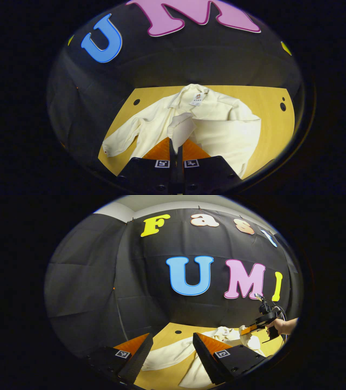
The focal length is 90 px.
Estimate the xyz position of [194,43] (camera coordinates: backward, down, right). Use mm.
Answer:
(-217, -203, 66)

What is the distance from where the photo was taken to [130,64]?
0.360m

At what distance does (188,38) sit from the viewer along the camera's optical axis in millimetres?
201

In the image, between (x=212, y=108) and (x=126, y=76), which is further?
(x=126, y=76)

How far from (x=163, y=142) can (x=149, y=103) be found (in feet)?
1.293

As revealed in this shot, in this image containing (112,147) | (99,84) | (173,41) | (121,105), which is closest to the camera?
(173,41)

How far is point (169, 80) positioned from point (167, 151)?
16.08 inches

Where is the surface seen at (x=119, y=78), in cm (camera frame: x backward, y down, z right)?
(-48.7, -16.2, -36.3)

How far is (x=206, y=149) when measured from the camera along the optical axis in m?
0.191

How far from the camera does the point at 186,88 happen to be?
42.6cm

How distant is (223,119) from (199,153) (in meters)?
0.243

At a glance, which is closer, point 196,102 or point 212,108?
point 212,108

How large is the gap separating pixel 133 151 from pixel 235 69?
59.6 cm

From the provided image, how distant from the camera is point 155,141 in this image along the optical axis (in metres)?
0.301

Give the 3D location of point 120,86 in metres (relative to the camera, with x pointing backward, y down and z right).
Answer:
(-0.554, -0.106, -0.396)

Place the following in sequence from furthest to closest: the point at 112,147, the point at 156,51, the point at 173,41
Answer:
1. the point at 112,147
2. the point at 156,51
3. the point at 173,41

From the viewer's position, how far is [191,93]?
41.7 centimetres

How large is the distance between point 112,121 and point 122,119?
67.7 centimetres

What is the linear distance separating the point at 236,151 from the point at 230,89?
1.038 feet

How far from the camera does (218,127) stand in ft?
0.744

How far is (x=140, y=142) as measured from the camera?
0.308 metres

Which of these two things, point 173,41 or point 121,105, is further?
point 121,105

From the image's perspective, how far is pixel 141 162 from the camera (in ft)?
0.190
